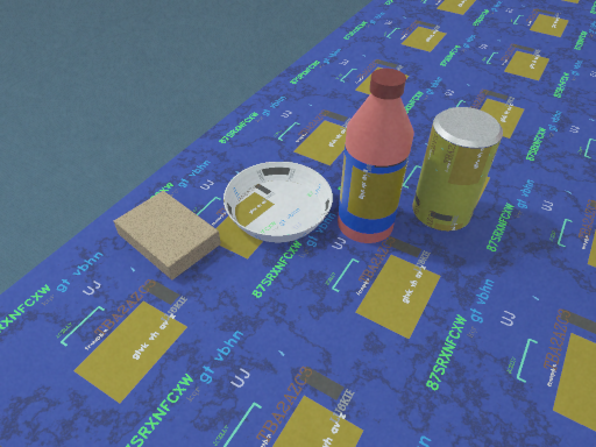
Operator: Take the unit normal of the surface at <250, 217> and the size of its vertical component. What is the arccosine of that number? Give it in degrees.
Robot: 0 degrees
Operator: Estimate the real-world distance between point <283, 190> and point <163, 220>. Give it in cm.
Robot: 14.5 centimeters
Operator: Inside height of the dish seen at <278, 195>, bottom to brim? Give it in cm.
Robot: 2.1 centimeters
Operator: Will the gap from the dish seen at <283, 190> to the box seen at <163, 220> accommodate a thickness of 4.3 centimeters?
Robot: Nope
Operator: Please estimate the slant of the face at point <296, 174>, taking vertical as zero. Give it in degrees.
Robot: 27 degrees
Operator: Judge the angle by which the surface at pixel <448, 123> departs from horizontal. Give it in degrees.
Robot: 0 degrees
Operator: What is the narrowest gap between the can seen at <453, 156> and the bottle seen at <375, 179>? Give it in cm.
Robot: 2.6 centimeters
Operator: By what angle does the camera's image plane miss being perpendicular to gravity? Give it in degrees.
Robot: 44 degrees
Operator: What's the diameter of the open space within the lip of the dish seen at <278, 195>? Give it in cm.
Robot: 11.9 centimeters
